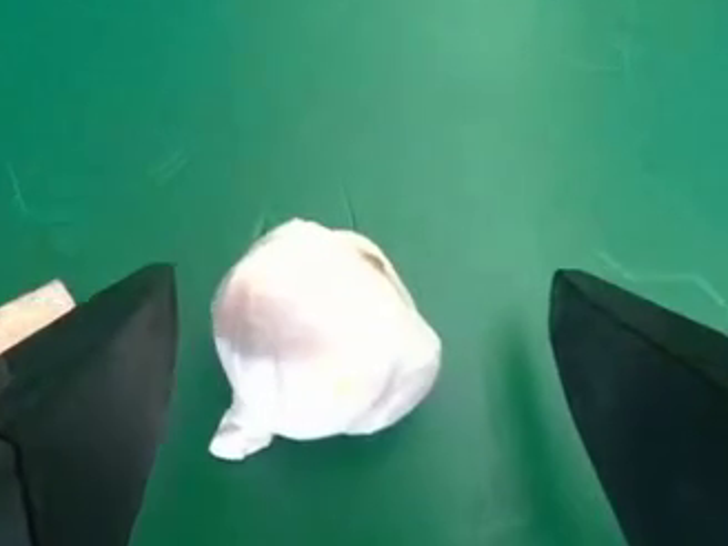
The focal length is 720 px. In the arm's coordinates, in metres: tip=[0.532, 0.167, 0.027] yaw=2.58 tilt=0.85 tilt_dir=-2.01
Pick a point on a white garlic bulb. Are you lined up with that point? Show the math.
White garlic bulb: at (320, 358)
Going straight down, the gripper lands at: (374, 294)
Gap right in the picture ~ -0.008 m
Gap up in the picture ~ -0.010 m
Picture right, in the arm's axes = (cos(yaw), sin(yaw)) = (cos(2.58), sin(2.58)) = (-0.846, 0.533)
Picture up, in the arm's axes = (-sin(yaw), cos(yaw)) = (-0.533, -0.846)
Move = gap right * picture right + gap up * picture up = -0.008 * (-0.846, 0.533) + (-0.010) * (-0.533, -0.846) = (0.012, 0.004) m
Goal = tip + move = (0.532, 0.167) + (0.012, 0.004) = (0.544, 0.171) m
Distance to move = sqrt(0.012**2 + 0.004**2) = 0.013 m
Lined up (within 0.02 m)? 0.013 < 0.02, so yes
